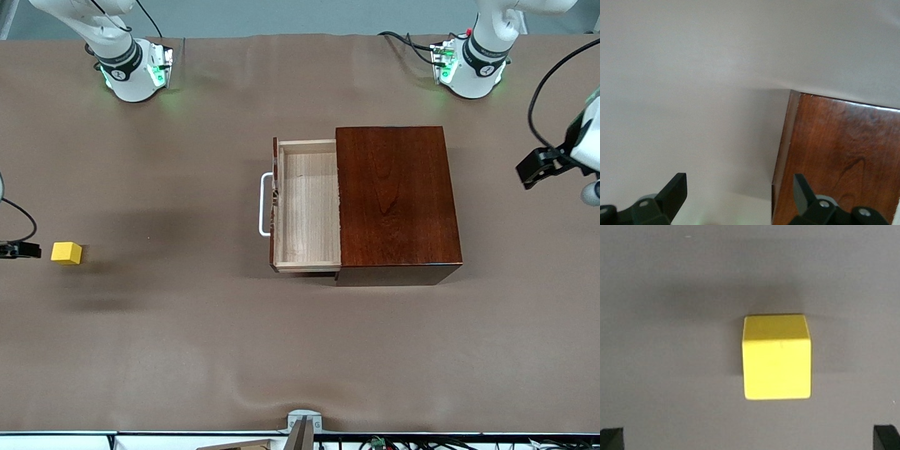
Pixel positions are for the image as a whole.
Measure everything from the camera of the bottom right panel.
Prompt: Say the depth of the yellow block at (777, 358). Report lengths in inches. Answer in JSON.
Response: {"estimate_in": 12.1}

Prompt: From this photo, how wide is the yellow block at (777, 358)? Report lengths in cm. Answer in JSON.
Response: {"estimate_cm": 5.1}

